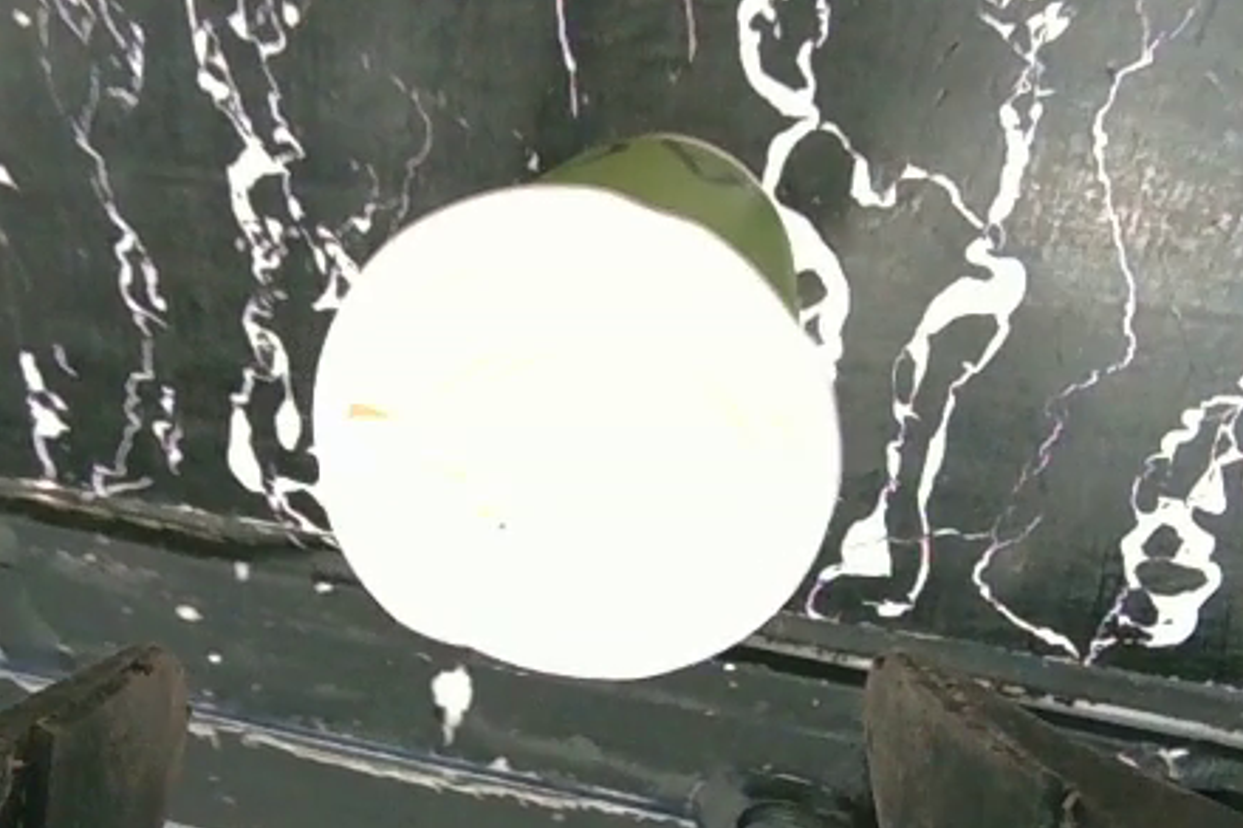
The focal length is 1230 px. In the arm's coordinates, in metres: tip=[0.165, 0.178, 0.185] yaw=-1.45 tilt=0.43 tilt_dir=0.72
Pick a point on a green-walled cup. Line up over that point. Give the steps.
Green-walled cup: at (580, 433)
Spot straight below the gripper: (612, 473)
Gap right in the image ≈ -0.005 m
Gap up in the image ≈ 0.006 m
Image right, in the arm's axes = (cos(yaw), sin(yaw)) = (cos(-1.45), sin(-1.45)) = (0.121, -0.993)
Image up, in the arm's axes = (-sin(yaw), cos(yaw)) = (0.993, 0.121)
Move = gap right × image right + gap up × image up = -0.005 × (0.121, -0.993) + 0.006 × (0.993, 0.121) = (0.005, 0.006) m
Goal = tip + move = (0.165, 0.178) + (0.005, 0.006) = (0.170, 0.184) m
Length of the move = √(0.005² + 0.006²) = 0.008 m
Lined up already (within 0.02 m)? 0.008 < 0.02, so yes
